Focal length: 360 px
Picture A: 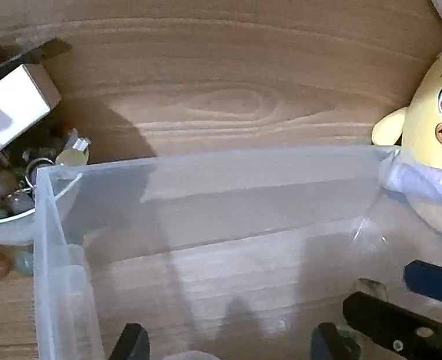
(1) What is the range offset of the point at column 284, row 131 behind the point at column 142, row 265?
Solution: Roughly 10.7 centimeters farther from the camera.
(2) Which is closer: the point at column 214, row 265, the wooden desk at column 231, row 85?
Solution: The point at column 214, row 265.
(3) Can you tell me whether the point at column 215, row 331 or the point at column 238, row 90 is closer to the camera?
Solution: The point at column 215, row 331 sits closer.
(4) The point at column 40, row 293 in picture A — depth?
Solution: The point at column 40, row 293 in picture A sits about 11.5 centimeters away.
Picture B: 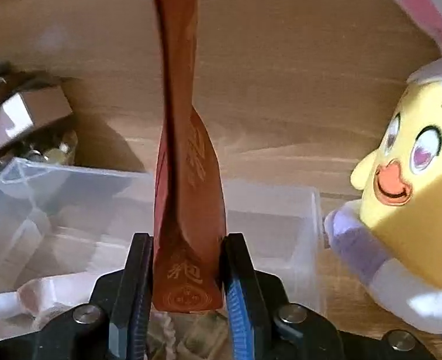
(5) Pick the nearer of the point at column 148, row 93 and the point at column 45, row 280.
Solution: Pretty sure it's the point at column 45, row 280.
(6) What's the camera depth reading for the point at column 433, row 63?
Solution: It's roughly 21.7 centimeters from the lens.
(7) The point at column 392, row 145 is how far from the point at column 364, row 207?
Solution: It comes to 4.8 centimeters.
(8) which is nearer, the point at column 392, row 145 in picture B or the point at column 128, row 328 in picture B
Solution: The point at column 128, row 328 in picture B is nearer.
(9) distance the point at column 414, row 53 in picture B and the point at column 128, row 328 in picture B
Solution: About 29.5 centimeters apart.
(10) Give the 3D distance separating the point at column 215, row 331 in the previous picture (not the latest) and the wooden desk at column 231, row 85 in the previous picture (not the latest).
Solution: It comes to 19.2 centimeters.
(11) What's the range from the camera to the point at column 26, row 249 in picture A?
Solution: It's 20.8 centimeters away.
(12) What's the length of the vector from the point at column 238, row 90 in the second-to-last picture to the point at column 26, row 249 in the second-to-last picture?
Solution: About 20.4 centimeters, straight-line.
